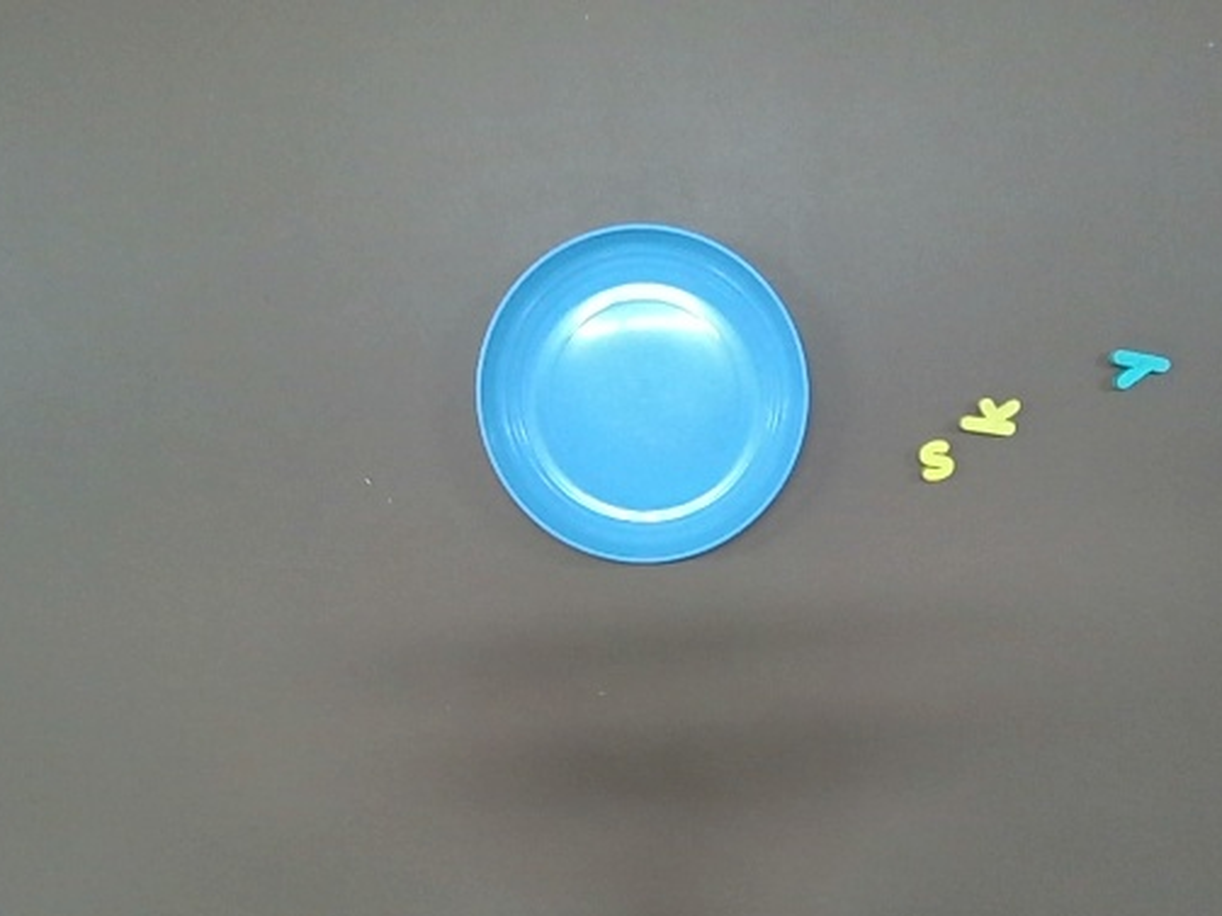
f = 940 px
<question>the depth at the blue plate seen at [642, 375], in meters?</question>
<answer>0.574 m</answer>
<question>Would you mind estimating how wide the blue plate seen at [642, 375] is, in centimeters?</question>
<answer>19.6 cm</answer>
